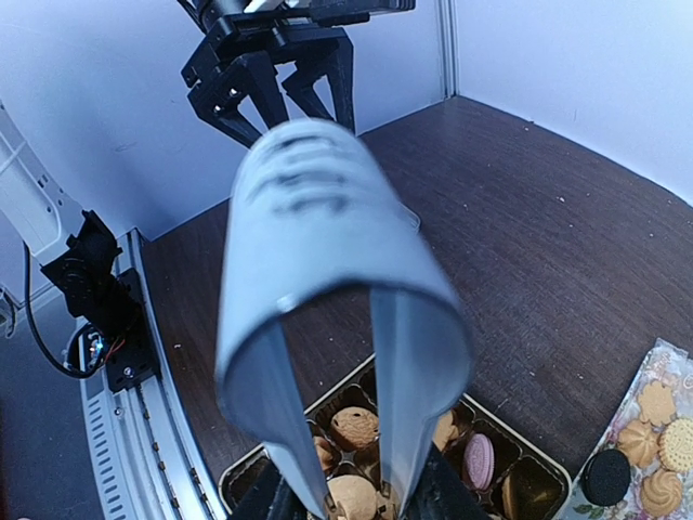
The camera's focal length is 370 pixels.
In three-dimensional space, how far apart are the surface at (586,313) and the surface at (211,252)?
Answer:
roughly 18.3 inches
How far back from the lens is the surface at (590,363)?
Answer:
roughly 11.2 inches
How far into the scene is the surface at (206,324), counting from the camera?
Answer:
roughly 15.5 inches
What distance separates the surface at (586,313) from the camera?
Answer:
roughly 12.7 inches
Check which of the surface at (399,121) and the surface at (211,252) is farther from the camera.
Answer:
the surface at (399,121)
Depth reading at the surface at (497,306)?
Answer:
roughly 13.9 inches
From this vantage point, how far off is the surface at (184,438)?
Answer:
roughly 11.7 inches
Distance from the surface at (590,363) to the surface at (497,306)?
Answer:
roughly 4.4 inches
